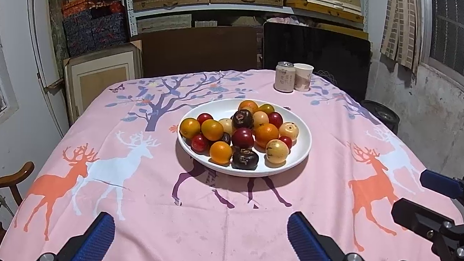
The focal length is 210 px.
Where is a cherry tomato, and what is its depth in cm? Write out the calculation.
Location: (212, 129)
Opposite edges: (204, 121), (220, 138)
Size in the image = sqrt((220 - 204)^2 + (138 - 121)^2) = 23 px
Physical size: about 4.0 cm
Distance = focal length * physical size / size in the image = 210 * 4.0 / 23 = 36.5 cm
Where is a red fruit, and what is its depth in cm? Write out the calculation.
Location: (242, 138)
Opposite edges: (231, 138), (253, 138)
Size in the image = 253 - 231 = 22 px
Physical size: about 3.9 cm
Distance = focal length * physical size / size in the image = 210 * 3.9 / 22 = 37.2 cm
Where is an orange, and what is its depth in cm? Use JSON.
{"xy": [267, 132], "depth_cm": 36.3}
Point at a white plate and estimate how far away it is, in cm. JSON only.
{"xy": [219, 109], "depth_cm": 48.7}
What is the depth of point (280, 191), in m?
0.31
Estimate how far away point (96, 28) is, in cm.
129.9
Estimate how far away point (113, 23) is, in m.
1.30
